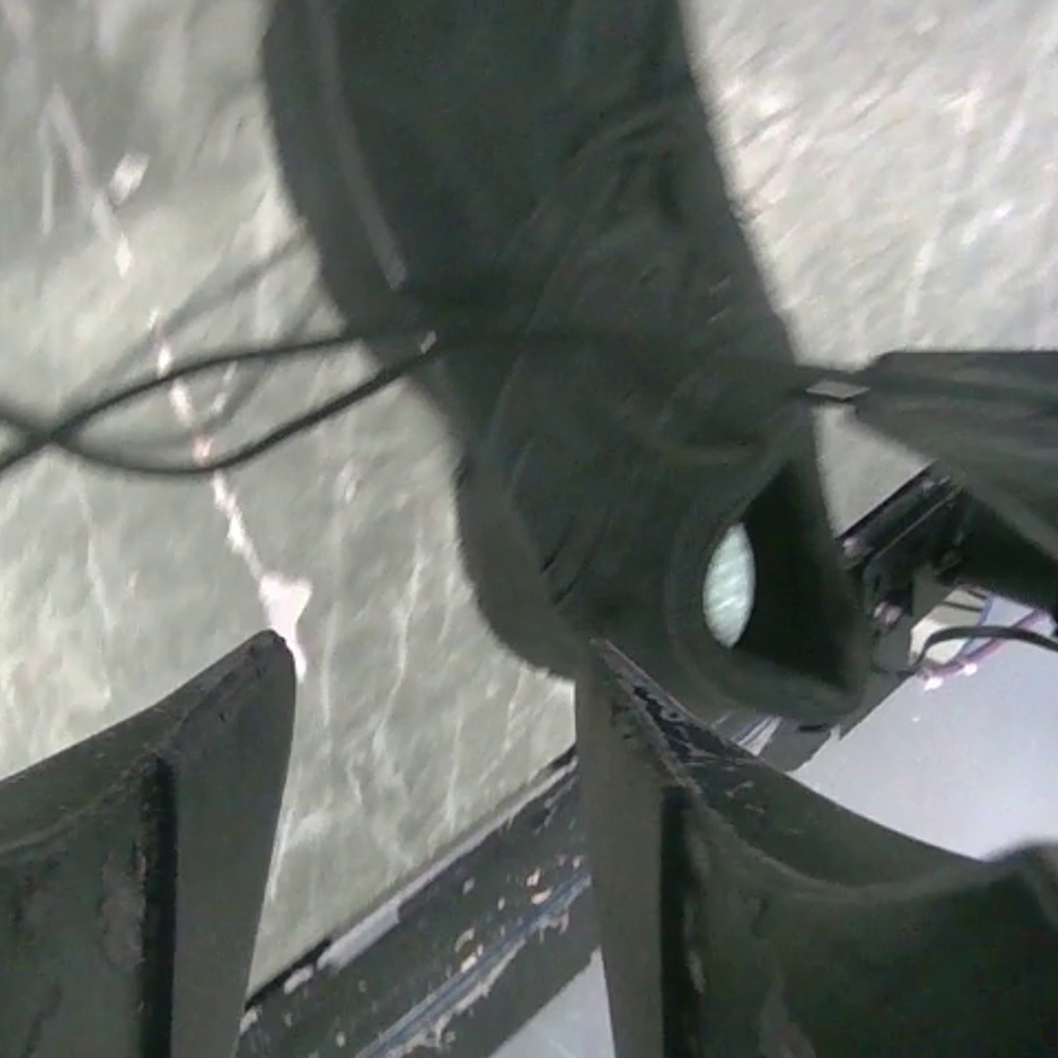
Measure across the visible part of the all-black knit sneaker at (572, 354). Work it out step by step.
Actual span ≈ 8.9 cm
Edge pixels: (437, 400), (763, 291)
Span in pixels = √((763 − 437)² + (400 − 291)²) = 344 px
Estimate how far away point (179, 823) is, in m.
0.089
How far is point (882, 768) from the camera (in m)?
0.574
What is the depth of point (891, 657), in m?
0.524
